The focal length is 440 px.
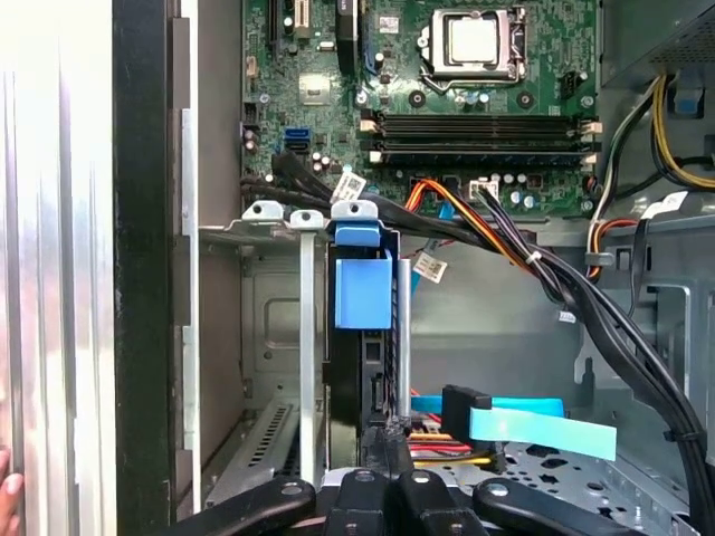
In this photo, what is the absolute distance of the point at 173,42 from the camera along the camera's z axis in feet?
0.492

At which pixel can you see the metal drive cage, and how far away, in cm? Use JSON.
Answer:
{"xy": [307, 335], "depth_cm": 16.9}

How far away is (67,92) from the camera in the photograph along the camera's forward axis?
0.319 m

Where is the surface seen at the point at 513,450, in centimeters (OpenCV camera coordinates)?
(9.8, 11.2, 27.6)

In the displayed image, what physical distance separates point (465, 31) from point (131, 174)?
253 mm

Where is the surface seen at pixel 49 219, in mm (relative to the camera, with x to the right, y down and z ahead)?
(-225, -39, 319)

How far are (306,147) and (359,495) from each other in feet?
0.787

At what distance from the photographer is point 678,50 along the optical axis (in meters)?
0.261

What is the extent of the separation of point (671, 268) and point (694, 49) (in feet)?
0.454

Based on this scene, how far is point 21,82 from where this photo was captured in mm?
318

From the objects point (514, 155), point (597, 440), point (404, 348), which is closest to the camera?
point (597, 440)

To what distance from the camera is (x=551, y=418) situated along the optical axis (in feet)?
0.371

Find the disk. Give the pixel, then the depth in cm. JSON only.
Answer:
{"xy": [362, 334], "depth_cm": 17.1}

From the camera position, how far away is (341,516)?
9.2cm

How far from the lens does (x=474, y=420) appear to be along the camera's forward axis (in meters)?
0.117

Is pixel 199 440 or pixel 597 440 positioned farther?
pixel 199 440

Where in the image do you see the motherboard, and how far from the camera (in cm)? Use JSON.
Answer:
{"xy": [447, 124], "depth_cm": 29.9}

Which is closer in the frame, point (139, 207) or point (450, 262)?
point (139, 207)

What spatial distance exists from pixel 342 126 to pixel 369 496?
0.827 feet

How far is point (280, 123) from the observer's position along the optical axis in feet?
0.991
